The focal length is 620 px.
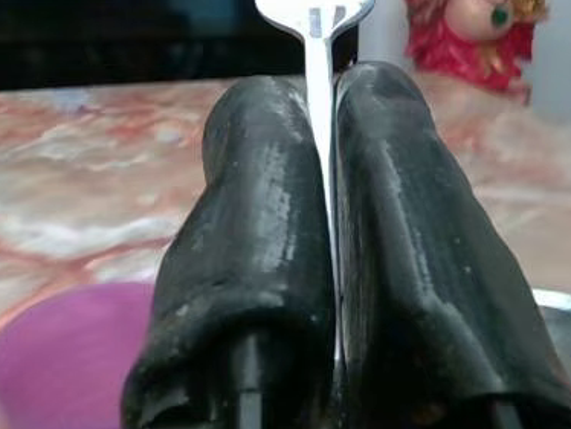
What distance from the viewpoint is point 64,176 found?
57.2 cm

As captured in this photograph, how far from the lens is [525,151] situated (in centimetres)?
63.8

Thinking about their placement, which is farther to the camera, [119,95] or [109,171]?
[119,95]

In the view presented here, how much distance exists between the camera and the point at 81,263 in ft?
1.387

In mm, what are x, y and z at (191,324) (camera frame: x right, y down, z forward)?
(-11, 13, 73)

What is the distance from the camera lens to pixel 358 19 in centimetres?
11.4

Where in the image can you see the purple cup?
(63,385)

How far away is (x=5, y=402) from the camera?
19.2 centimetres

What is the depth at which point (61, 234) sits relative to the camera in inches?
18.19

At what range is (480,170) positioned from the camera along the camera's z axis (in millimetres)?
589

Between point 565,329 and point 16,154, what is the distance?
1.808ft

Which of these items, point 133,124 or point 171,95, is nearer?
point 133,124

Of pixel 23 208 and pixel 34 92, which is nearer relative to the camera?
pixel 23 208

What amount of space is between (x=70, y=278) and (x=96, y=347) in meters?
0.189

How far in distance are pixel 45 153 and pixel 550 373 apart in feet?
2.070

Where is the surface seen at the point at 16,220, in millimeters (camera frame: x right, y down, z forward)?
(-213, 4, 484)

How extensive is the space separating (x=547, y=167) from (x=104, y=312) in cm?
49.8

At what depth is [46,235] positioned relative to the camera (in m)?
0.460
